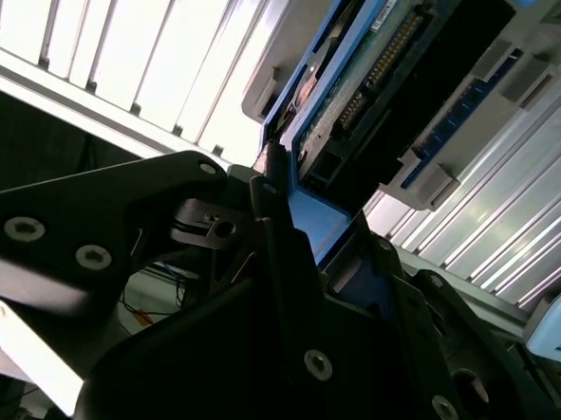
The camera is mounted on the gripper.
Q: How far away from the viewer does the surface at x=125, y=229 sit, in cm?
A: 7.9
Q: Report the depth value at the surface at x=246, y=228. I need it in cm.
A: 11.1
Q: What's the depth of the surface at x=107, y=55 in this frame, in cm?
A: 30.6
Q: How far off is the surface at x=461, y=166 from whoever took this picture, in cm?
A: 34.7
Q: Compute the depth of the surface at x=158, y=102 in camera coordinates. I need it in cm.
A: 32.7
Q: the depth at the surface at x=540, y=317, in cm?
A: 41.6
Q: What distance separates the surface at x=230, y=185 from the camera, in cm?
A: 11.6
